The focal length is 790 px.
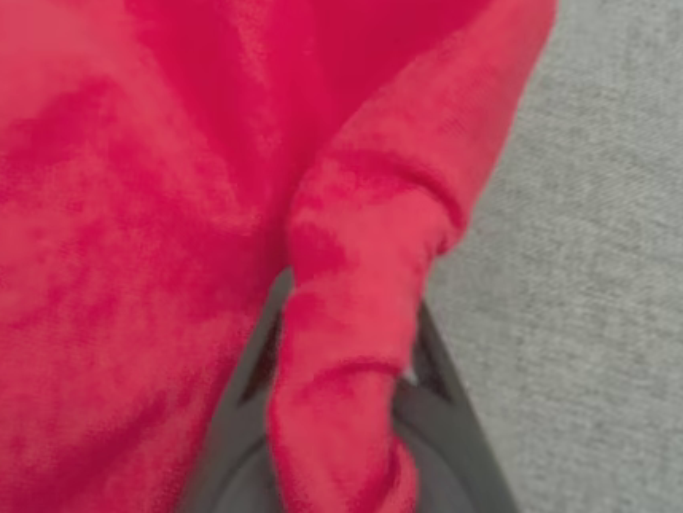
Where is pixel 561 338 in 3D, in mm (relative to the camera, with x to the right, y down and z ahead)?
(36, 13, 131)

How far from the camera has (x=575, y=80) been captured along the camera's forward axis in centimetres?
16.1

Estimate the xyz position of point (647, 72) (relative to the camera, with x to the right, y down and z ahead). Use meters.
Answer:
(0.064, -0.039, 0.166)

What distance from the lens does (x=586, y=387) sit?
0.127 metres

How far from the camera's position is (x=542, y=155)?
149 mm

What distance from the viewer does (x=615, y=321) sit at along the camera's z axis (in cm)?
13.4

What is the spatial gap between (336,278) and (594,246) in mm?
71

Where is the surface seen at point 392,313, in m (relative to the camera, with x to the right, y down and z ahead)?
(0.005, 0.006, 0.083)

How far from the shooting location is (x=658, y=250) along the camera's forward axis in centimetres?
14.3

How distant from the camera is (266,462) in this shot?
0.077 m

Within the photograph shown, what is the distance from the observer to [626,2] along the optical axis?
0.176 meters

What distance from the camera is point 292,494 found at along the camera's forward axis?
74 millimetres

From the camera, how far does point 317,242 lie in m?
0.088
